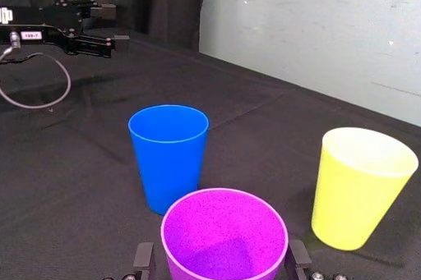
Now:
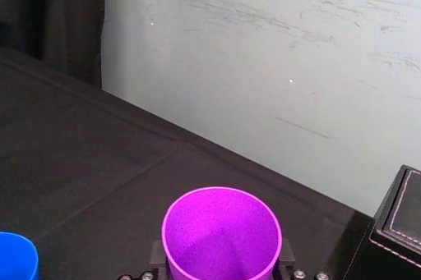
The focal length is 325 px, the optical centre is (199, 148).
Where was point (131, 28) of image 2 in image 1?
[225, 9]
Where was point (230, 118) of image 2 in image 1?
[322, 88]
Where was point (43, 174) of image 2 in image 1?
hidden
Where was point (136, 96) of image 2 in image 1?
hidden
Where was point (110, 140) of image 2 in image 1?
[222, 86]
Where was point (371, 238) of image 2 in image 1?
out of view
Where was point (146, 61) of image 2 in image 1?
[238, 39]
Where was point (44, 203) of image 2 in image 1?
hidden
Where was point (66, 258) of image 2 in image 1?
hidden
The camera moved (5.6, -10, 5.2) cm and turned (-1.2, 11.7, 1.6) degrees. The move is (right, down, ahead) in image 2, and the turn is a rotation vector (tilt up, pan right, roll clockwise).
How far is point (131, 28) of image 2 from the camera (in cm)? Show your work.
Same point in image 1: (225, 9)
Lens distortion: small
Without the rotation = (225, 9) rotated by (1.2, -11.7, -1.6) degrees = (154, 0)
Parallax in y = 0 - 28 = -28 px
Pixels from centre = 0 - 148 = -148 px
Depth = (focal length × move down - pixels from centre × move ahead) / parallax = (325 × (-10) - (-148) × 5.2) / (-28) = (-3250 - (-769.6)) / (-28) = -2480.4 / (-28) = 88.6 cm
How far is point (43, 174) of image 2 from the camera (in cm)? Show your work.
Same point in image 1: hidden, so can't triangulate
Depth ≈ 39.8 cm
